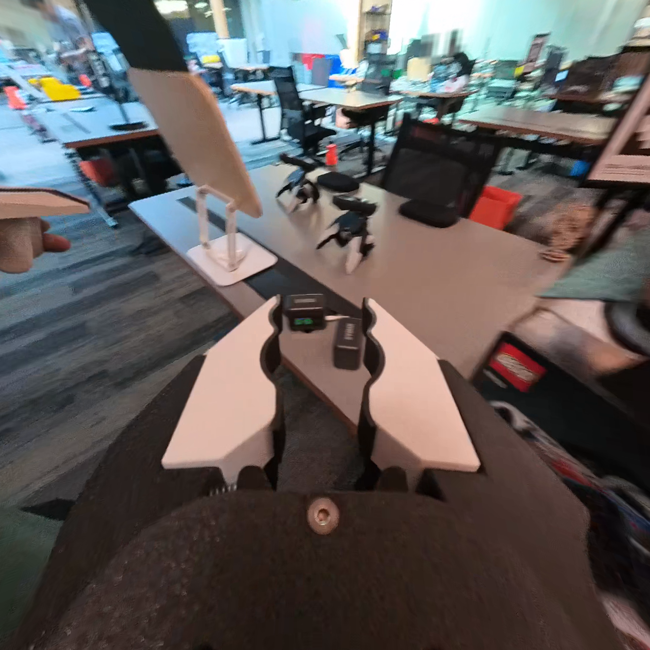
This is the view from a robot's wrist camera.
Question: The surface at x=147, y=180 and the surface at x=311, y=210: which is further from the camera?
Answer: the surface at x=147, y=180

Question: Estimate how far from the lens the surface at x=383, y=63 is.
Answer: about 3.37 m

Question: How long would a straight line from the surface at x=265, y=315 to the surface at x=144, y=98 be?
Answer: about 0.73 m

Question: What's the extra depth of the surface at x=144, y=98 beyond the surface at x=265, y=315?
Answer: about 0.45 m

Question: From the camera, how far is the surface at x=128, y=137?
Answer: about 1.70 m

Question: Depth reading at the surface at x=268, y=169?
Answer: about 1.25 m

